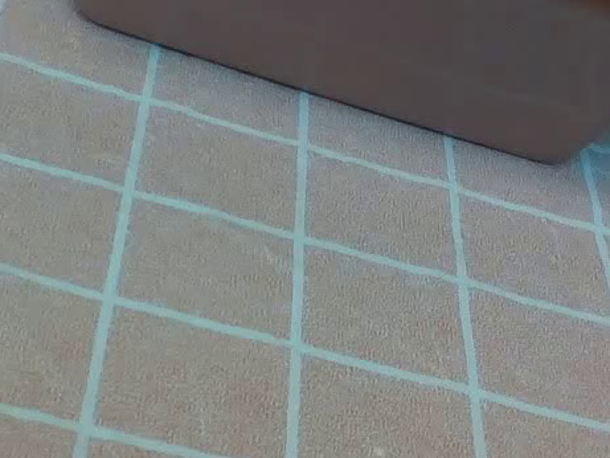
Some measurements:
Check: the box seen at x=401, y=15 nearer than 27 inches to camera? Yep.
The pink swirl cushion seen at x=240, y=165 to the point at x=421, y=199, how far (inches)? No pink swirl cushion in view.
